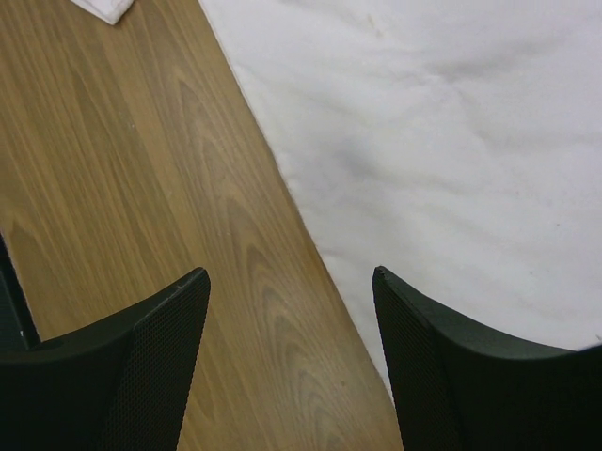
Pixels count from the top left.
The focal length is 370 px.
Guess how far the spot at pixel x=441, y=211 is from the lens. approx. 22.9 centimeters
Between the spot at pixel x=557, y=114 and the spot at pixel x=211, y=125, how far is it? approx. 21.7 centimeters
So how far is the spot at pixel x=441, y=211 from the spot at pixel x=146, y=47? approx. 23.4 centimeters
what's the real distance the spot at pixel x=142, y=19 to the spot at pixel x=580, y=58 approx. 28.6 centimeters
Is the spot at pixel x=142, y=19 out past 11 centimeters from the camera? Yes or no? yes
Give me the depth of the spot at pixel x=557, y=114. approx. 21.5 centimeters
